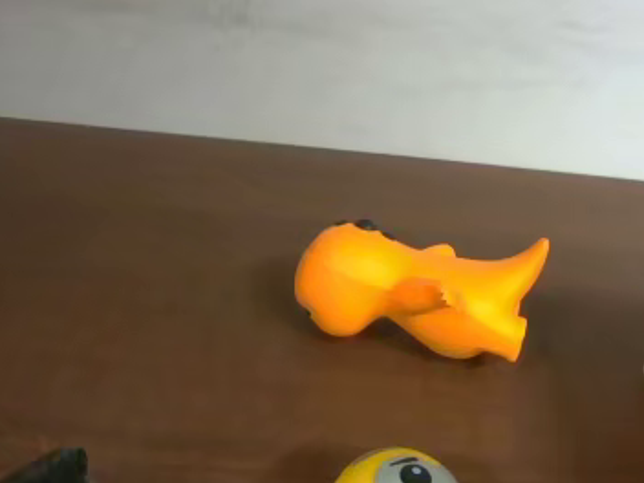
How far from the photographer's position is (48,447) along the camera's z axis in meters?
0.30

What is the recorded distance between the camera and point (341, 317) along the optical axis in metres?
0.34

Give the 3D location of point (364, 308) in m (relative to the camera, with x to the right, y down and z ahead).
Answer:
(0.025, 0.038, 0.336)

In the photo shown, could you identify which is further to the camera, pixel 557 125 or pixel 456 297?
pixel 557 125

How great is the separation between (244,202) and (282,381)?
0.712ft

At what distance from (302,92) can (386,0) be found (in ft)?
0.39

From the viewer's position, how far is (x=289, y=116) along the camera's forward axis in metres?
0.62

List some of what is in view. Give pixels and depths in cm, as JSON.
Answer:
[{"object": "orange animal toy", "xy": [419, 288], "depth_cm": 32.2}, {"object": "pale wall", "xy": [383, 26], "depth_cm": 56.1}]

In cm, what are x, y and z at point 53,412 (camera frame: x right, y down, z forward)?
(-13.6, 8.8, 31.5)

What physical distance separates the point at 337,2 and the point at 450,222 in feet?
0.76

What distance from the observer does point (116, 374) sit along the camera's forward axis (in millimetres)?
339

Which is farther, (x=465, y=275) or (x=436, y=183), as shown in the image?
(x=436, y=183)

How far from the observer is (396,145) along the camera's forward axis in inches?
24.28

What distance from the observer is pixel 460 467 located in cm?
28.6

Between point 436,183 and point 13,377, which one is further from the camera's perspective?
point 436,183

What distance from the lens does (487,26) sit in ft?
1.79

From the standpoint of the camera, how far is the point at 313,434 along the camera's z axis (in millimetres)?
304

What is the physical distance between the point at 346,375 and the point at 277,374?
0.04 m
